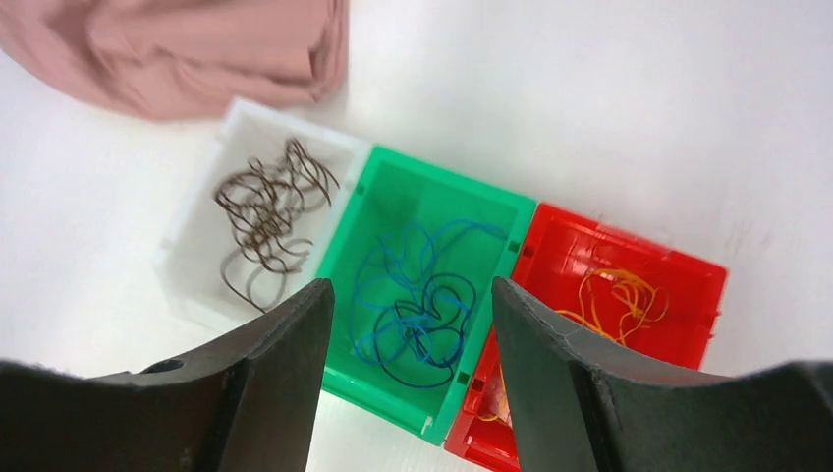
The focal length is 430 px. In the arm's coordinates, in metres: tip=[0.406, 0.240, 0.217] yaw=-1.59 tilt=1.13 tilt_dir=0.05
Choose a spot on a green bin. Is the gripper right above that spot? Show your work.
Green bin: pixel (413, 197)
Going straight down, the gripper lands at: (447, 316)
Error right in the picture ≈ -0.022 m
Error up in the picture ≈ 0.090 m
Picture right, in the arm's axes = (cos(yaw), sin(yaw)) = (cos(-1.59), sin(-1.59)) = (-0.019, -1.000)
Picture up, in the arm's axes = (-sin(yaw), cos(yaw)) = (1.000, -0.019)
Move = error right · picture right + error up · picture up = -0.022 · (-0.019, -1.000) + 0.090 · (1.000, -0.019) = (0.090, 0.020) m
Target = tip + move = (0.406, 0.240) + (0.090, 0.020) = (0.496, 0.260) m
Length of the move = √(0.090² + 0.020²) = 0.092 m
Lined up (within 0.02 m)? 0.092 ≥ 0.02, so no
